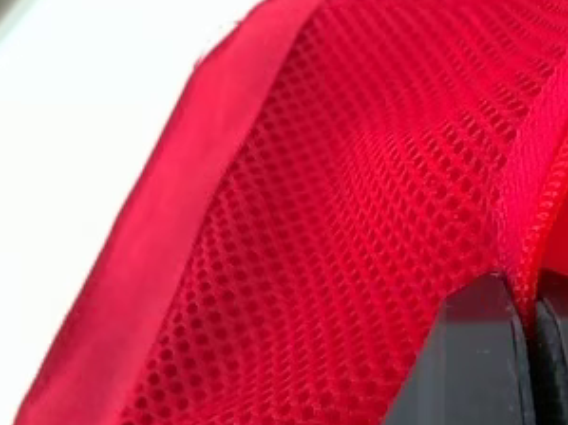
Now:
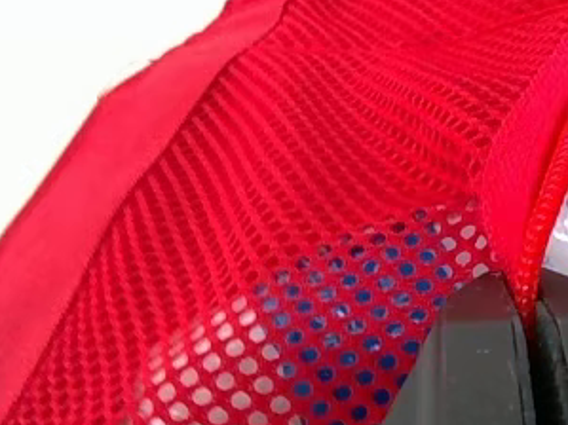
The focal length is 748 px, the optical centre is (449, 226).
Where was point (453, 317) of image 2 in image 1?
on the gripper
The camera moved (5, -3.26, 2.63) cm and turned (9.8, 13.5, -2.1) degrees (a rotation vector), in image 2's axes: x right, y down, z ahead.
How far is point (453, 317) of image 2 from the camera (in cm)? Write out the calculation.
Match in image 1: it moves with the camera, so can't triangulate
Depth ≈ 7.5 cm
